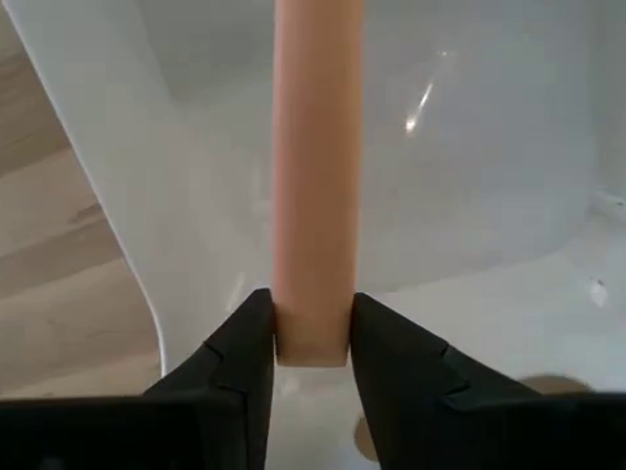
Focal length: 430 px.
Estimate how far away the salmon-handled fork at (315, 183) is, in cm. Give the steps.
Actual size ≈ 1.9 cm
Endpoints: (274, 183), (359, 184)
Size in the image = √((359 - 274)² + (184 - 183)²) = 85 px
Depth = focal length × actual size / size in the image = 430 × 1.9 / 85 = 9.6 cm
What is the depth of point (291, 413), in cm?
18.9
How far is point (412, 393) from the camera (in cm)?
6.7
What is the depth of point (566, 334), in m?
0.158
